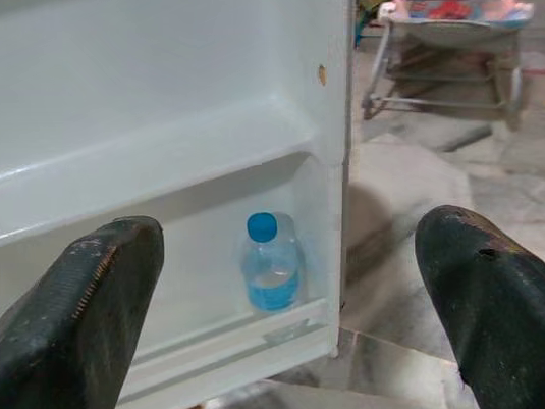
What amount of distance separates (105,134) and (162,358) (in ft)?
0.910

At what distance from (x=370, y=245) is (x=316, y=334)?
551mm

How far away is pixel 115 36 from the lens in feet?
0.947

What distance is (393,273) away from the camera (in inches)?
38.03

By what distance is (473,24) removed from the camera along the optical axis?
3.512 feet

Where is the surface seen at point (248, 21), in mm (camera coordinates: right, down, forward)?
(-18, -137, 307)

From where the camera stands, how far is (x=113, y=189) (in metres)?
0.310

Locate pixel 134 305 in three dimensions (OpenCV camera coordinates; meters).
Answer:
(-0.028, 0.020, 0.082)

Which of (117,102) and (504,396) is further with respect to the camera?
(117,102)

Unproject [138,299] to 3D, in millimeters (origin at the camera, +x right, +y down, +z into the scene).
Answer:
(-28, 20, 84)

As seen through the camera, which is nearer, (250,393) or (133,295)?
(133,295)

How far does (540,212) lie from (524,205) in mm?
41

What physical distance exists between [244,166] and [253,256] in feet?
0.490

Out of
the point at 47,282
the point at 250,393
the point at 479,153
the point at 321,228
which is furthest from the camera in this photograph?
the point at 479,153

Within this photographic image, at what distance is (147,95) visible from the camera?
1.074ft

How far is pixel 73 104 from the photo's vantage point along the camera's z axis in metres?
0.315

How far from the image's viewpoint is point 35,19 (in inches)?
10.43

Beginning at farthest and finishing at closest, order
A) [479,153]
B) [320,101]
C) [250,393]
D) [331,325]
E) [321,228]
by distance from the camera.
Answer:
1. [479,153]
2. [250,393]
3. [331,325]
4. [321,228]
5. [320,101]

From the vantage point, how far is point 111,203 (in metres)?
0.300

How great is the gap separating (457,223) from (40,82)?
309 mm

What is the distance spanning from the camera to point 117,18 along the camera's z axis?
280 mm

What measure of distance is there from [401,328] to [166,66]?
2.506 feet

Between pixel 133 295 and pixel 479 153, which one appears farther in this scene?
pixel 479 153
